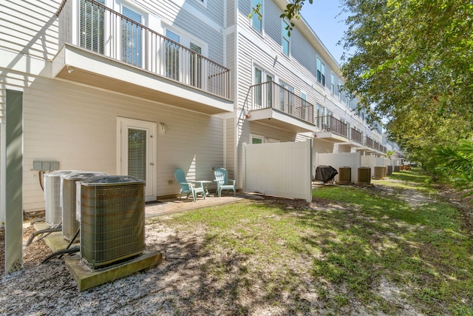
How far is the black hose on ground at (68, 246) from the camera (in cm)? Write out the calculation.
Edge pixels: (80, 230), (59, 254)
Actual size ≈ 38.7 cm
Size in pixels = √((80 - 59)² + (254 - 230)²) = 32 px
Focal length ≈ 230 px
Distance = focal length × actual size / size in pixels = 230 × 38.7 / 32 = 278.2 cm
